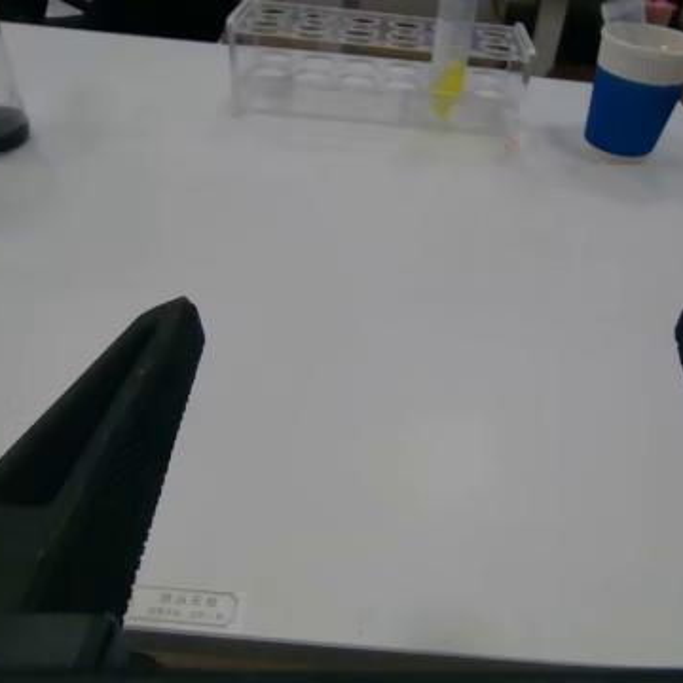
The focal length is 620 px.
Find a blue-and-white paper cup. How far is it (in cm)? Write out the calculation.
Pixel: (649, 57)
Edge pixels: (595, 83), (679, 98)
Apparent span = √((679 - 595)² + (98 - 83)²) = 85 px
Real span ≈ 6.4 cm
Depth = focal length × real span / apparent span = 620 × 6.4 / 85 = 46.7 cm
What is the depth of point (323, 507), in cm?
25.3
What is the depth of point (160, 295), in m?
0.339
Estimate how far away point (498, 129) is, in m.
0.526
